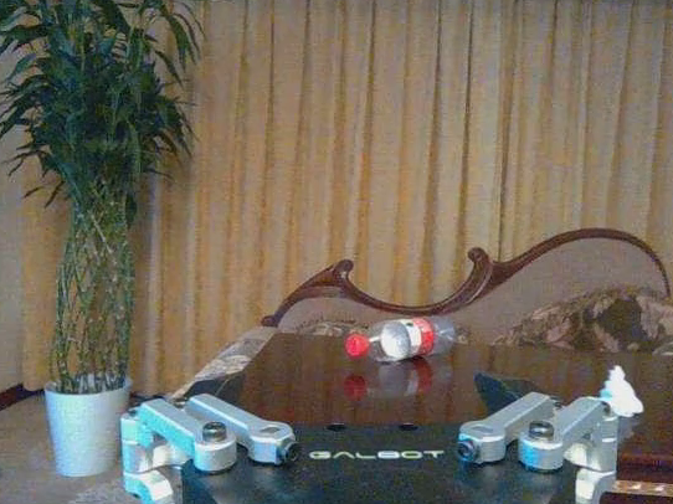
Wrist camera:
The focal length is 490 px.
Question: For a two-finger grasp, how wide is the bottle seen at (399, 339)? Reply in plain English.
Answer: About 0.063 m, judging by the image.

Question: What's the depth to the red cap seen at (356, 343)? Reply in plain English.
Answer: 0.703 m from the camera.

